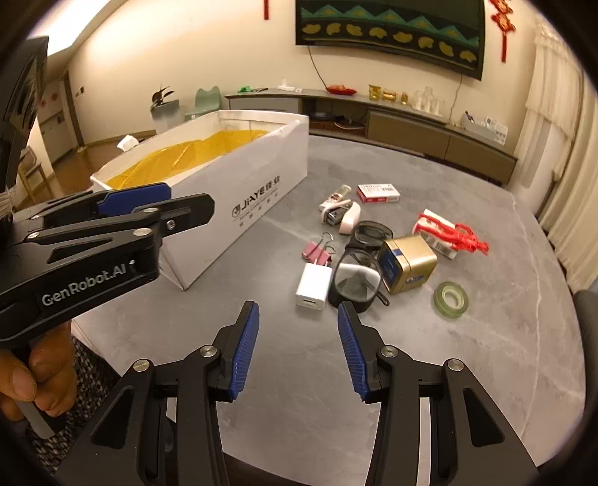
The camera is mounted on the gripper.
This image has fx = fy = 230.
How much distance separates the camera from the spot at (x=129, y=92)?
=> About 202.1 cm
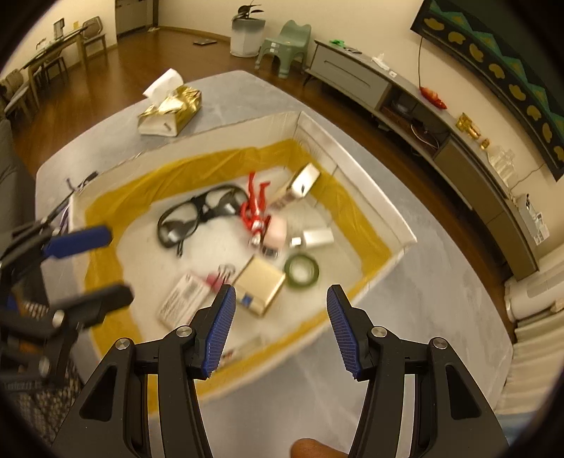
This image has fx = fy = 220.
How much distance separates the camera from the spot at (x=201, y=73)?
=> About 141.9 cm
